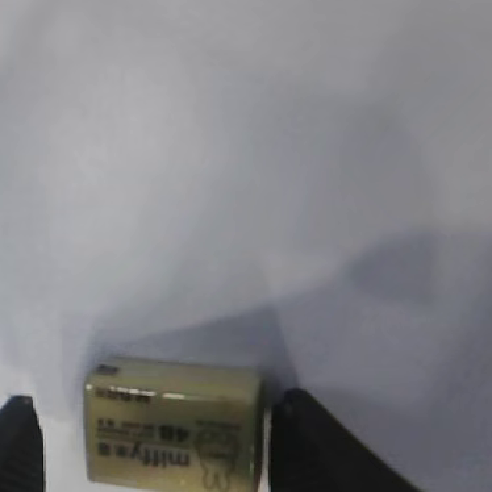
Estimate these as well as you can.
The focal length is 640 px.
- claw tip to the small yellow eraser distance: 1 centimetre
